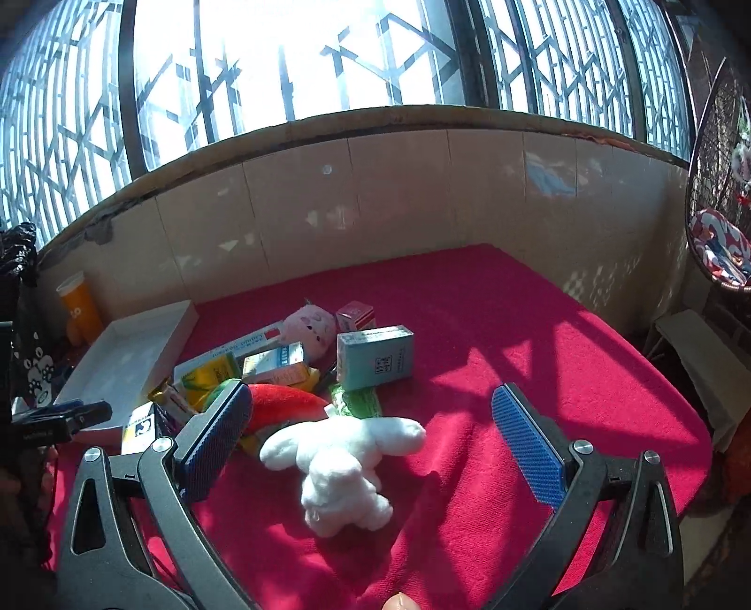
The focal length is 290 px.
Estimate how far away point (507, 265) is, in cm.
46.2
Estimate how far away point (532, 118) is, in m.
0.520
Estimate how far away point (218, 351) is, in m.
0.337
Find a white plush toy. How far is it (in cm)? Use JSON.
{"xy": [337, 452], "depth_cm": 17.3}
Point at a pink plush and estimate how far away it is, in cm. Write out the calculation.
Pixel: (311, 324)
Edge pixels: (290, 315), (330, 345)
Apparent size = sqrt((330 - 290)^2 + (345 - 315)^2) = 50 px
Real size ≈ 6.0 cm
Depth = focal length * real size / apparent size = 290 * 6.0 / 50 = 34.8 cm
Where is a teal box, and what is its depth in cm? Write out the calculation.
Pixel: (374, 356)
Edge pixels: (337, 363), (413, 352)
Apparent size = sqrt((413 - 337)^2 + (363 - 352)^2) = 77 px
Real size ≈ 7.6 cm
Depth = focal length * real size / apparent size = 290 * 7.6 / 77 = 28.6 cm
